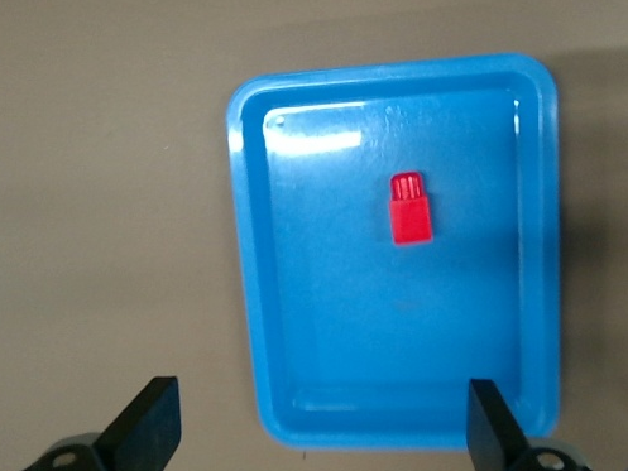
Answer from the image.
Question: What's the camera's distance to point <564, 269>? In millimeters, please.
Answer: 401

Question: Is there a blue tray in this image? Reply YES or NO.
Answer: YES

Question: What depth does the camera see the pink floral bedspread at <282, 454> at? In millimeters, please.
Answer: not in frame

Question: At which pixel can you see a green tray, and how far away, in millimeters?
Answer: green tray not found

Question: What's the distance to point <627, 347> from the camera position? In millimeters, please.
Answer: 403

